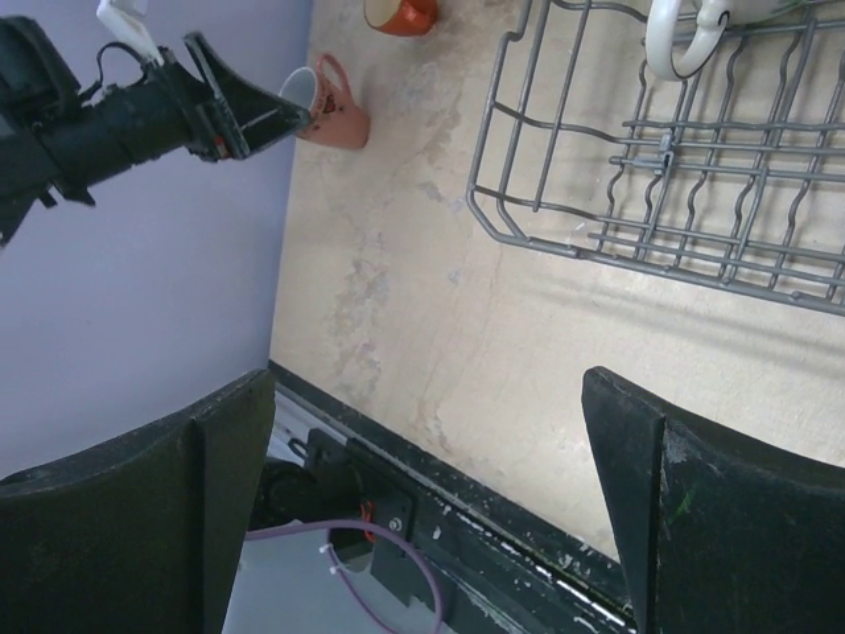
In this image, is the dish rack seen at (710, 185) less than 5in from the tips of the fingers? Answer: No.
